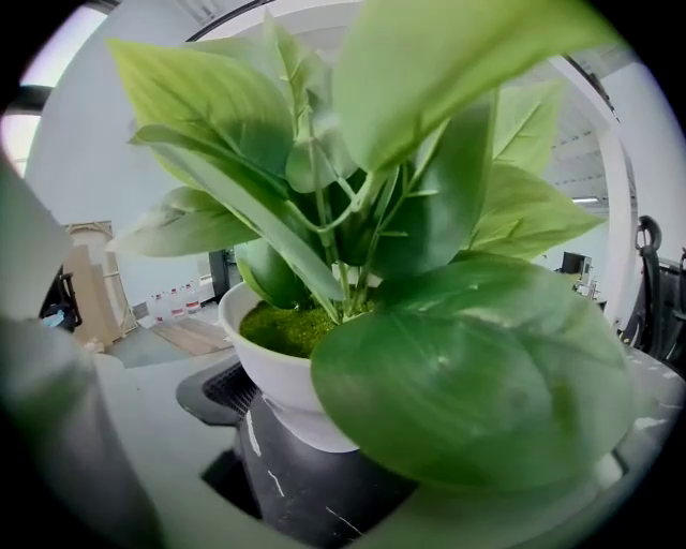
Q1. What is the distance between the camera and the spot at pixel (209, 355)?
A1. 106 cm

